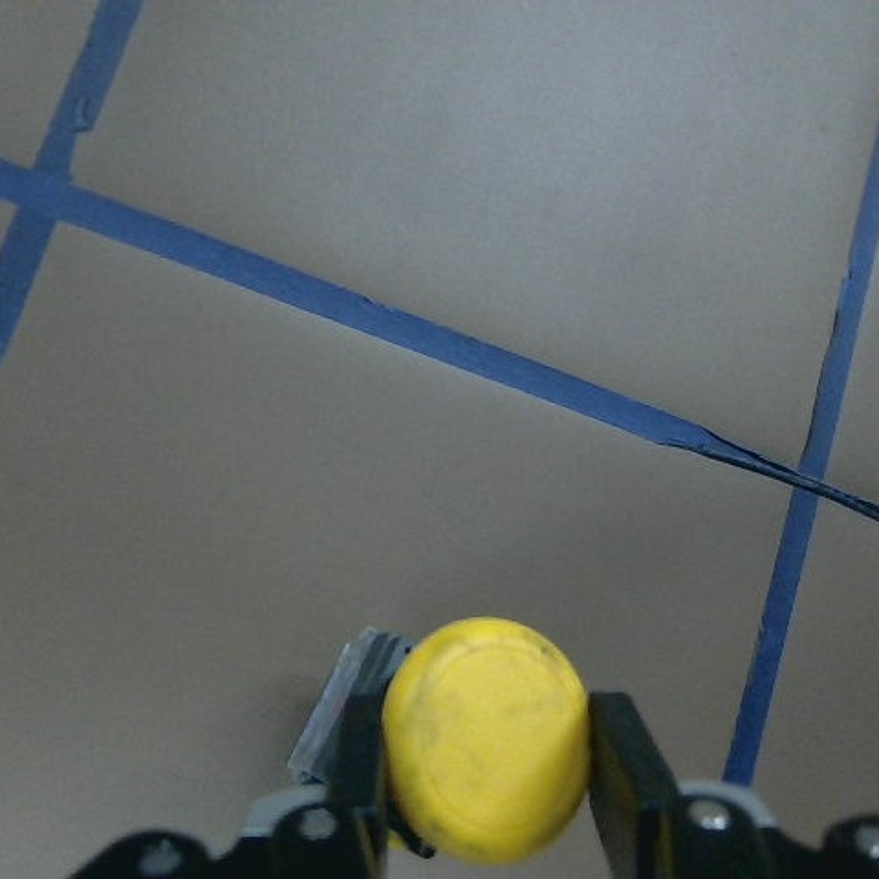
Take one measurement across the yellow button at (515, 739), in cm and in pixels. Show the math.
Actual size ≈ 3.3 cm
Edges: (387, 739), (586, 739)
Size in pixels = 586 − 387 = 199 px
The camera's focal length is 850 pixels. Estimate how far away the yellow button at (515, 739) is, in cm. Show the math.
Depth = focal length × actual size / size in pixels = 850 × 3.3 / 199 = 14.1 cm
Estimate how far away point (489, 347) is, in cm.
24.5
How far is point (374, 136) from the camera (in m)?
0.24
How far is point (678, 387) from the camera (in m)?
0.26
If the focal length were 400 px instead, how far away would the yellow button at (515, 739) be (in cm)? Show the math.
Depth = focal length × actual size / size in pixels = 400 × 3.3 / 199 = 6.6 cm
